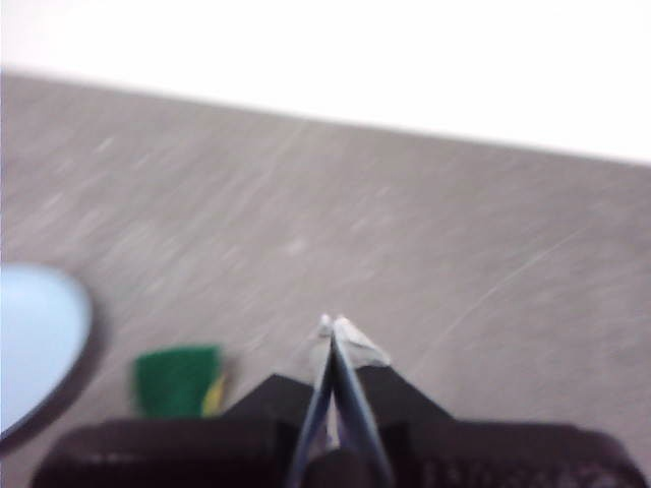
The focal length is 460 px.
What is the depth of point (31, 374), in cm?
38.4
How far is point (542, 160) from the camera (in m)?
0.716
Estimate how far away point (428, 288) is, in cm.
48.9
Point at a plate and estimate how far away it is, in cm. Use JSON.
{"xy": [36, 341], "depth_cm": 41.1}
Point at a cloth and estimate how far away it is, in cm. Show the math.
Pixel: (180, 381)
Edge pixels: (130, 383), (228, 379)
Span in pixels = sqrt((228 - 130)**2 + (383 - 379)**2) = 98 px
Physical span ~ 7.8 cm
Depth = focal length * physical span / span in pixels = 460 * 7.8 / 98 = 36.6 cm
